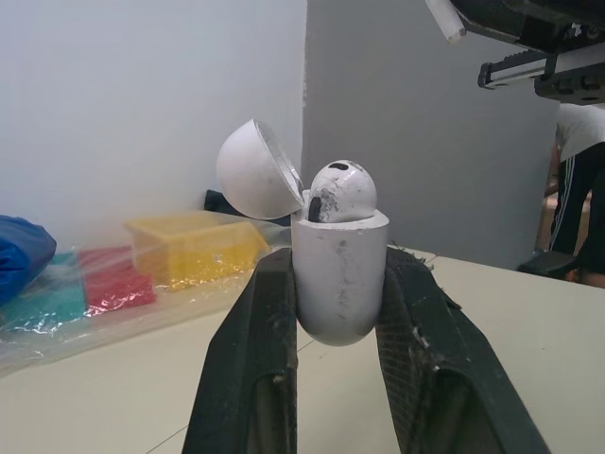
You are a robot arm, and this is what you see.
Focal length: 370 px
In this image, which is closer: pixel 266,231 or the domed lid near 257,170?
the domed lid near 257,170
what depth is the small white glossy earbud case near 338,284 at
Roughly 2.9 inches from the viewpoint.
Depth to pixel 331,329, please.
The depth is 3.1 inches.
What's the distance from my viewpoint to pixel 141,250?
Around 19.0 inches.
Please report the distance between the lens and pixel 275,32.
Pixel 275,32 sits about 32.7 inches away.
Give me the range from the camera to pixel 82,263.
18.2 inches, roughly.
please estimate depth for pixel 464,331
I'd say 2.5 inches.
